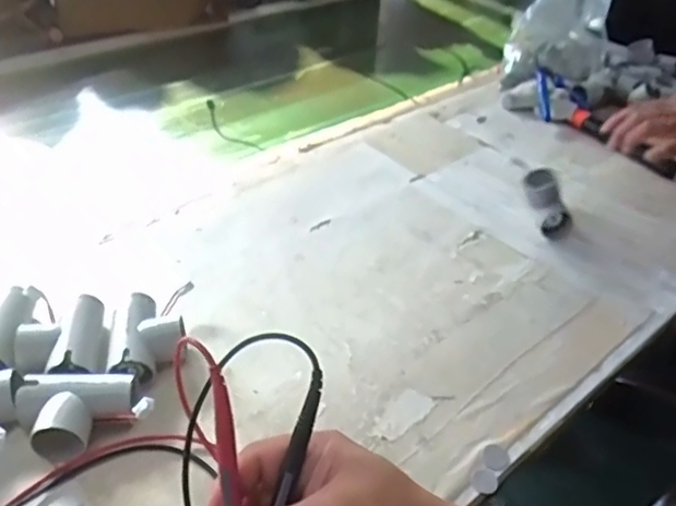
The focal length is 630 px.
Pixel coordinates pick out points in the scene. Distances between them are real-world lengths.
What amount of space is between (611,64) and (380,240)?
1.722 ft

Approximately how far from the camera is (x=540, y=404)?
0.477 metres

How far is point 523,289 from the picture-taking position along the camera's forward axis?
57.2cm

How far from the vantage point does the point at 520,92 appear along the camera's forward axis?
2.793 ft

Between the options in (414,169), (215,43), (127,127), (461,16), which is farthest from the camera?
(461,16)

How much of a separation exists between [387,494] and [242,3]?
3.716 ft

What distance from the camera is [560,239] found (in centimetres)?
61.9

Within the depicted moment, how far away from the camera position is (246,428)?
449mm

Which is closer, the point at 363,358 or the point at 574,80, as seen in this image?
the point at 363,358

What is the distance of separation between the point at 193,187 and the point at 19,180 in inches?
7.59

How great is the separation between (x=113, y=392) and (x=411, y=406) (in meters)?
0.213

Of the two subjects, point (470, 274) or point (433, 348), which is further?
point (470, 274)

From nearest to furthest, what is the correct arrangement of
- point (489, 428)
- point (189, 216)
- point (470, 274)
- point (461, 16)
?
point (489, 428)
point (470, 274)
point (189, 216)
point (461, 16)

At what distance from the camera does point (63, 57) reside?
0.952 metres

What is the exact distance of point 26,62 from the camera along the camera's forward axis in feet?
3.071

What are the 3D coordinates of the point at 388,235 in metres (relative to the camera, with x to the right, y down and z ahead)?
(0.049, -0.018, 0.611)

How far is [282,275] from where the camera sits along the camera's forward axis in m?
0.574

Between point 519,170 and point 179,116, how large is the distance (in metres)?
0.451

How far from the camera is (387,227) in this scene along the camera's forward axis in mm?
619

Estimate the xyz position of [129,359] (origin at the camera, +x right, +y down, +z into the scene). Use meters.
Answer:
(-0.151, 0.077, 0.454)

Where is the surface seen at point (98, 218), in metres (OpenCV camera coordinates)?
(-0.240, -0.034, 0.627)

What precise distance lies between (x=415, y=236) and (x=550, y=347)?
170 mm

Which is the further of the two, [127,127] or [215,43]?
[215,43]
